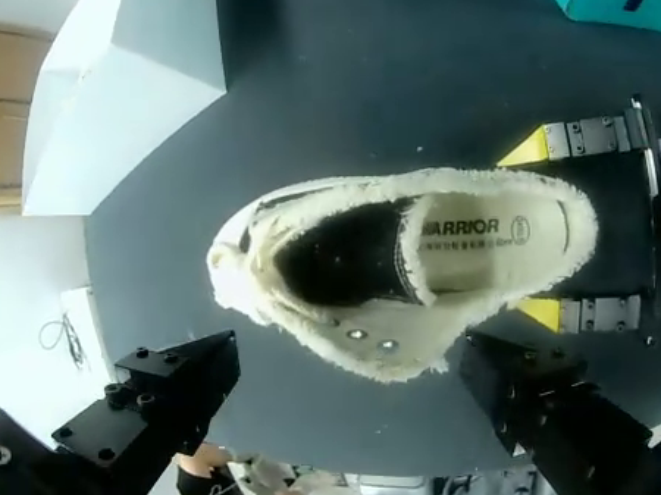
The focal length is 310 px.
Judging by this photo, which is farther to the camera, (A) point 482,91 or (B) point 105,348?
(B) point 105,348

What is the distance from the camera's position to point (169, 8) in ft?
0.660

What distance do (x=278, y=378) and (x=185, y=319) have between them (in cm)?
13.0

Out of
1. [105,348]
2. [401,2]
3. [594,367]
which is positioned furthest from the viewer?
[105,348]

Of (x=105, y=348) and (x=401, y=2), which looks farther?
(x=105, y=348)

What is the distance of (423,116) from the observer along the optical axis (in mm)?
203

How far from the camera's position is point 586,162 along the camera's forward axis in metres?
0.156

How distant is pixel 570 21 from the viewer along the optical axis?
14.1cm

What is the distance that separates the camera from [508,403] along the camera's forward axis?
6.5cm

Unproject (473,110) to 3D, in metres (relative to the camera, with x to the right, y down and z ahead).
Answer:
(0.101, -0.096, 0.188)

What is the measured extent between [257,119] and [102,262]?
14.57 inches

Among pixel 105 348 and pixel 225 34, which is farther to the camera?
pixel 105 348

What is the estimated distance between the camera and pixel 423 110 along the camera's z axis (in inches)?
7.97

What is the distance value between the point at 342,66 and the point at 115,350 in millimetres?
541

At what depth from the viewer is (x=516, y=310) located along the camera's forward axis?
18.6 cm

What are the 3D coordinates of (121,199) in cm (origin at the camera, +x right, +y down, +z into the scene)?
(-29.9, -6.3, 36.4)

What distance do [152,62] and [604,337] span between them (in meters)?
0.410

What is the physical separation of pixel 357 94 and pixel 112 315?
0.481 metres

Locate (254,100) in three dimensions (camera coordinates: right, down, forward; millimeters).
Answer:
(-72, -135, 260)

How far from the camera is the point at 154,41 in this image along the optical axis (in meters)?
0.186

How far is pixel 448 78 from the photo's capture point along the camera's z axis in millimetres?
192

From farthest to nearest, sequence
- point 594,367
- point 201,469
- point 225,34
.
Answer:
point 201,469, point 225,34, point 594,367

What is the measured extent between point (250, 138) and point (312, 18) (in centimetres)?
13.0
